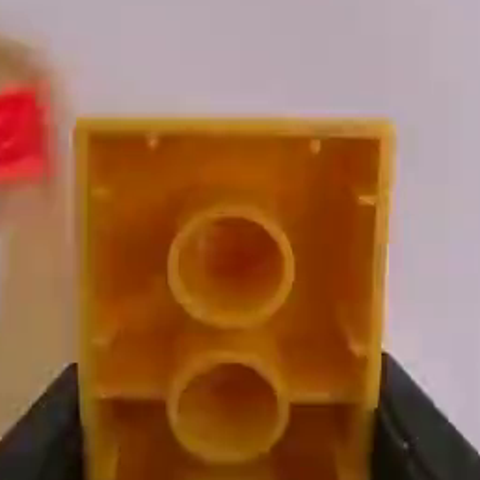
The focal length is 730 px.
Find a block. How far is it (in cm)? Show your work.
Pixel: (237, 235)
Edge pixels: (80, 345), (380, 345)
Apparent size = 380 − 80 = 300 px
True size ≈ 3.2 cm
Distance from the camera = focal length × true size / apparent size = 730 × 3.2 / 300 = 7.8 cm
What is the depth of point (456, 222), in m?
0.305
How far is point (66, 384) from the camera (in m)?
0.083
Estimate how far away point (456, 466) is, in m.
0.064
